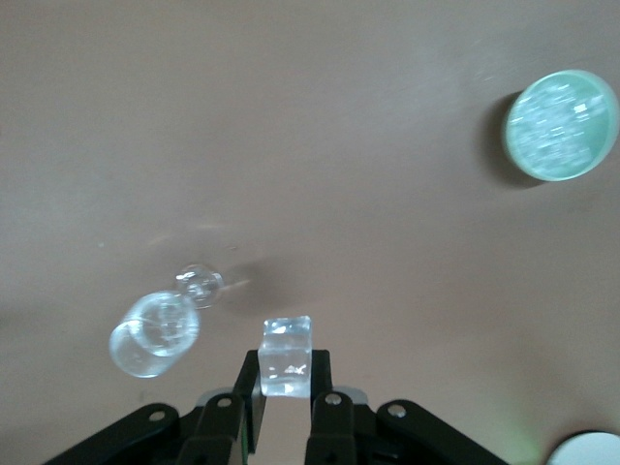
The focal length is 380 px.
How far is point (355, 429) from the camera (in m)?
0.11
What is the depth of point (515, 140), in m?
0.48
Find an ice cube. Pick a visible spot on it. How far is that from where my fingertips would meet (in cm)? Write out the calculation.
Where the fingertips would meet: pixel (287, 370), depth: about 16.4 cm
Ice cube: pixel (286, 356), depth: about 14.6 cm
Forward = object depth - fingertip depth = 14.6 - 16.4 = -1.8 cm
Right of the fingertips: about 0.1 cm
Down from the fingertips: about -1.2 cm
Straight-line distance = sqrt(forward^2 + right^2 + down^2) = sqrt((-1.8)^2 + 0.1^2 + (-1.2)^2) = 2.2 cm
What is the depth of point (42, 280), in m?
0.56
